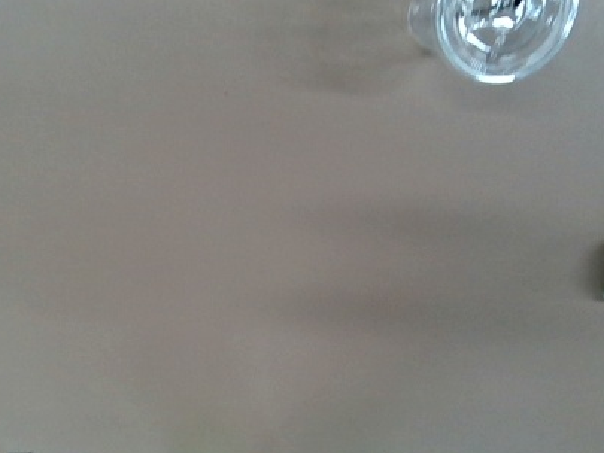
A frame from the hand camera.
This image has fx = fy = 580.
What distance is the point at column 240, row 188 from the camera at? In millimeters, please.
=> 583
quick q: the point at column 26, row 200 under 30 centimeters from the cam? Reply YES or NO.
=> NO
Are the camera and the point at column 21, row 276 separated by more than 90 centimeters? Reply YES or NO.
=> NO
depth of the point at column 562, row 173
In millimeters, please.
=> 615
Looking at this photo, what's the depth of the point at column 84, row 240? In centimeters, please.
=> 58.1
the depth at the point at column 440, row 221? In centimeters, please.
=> 61.7
